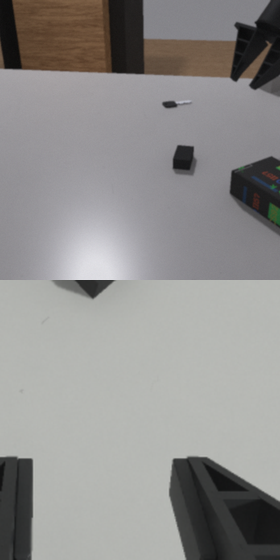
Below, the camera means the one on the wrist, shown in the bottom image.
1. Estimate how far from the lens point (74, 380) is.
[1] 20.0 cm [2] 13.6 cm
1
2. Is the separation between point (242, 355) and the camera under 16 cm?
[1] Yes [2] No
2
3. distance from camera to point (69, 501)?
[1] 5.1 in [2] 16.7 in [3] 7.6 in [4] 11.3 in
3
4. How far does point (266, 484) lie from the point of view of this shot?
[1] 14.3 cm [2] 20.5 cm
2
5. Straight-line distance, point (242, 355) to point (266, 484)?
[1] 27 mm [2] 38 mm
2
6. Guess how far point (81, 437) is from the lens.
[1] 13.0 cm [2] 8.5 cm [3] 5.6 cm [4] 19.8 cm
4
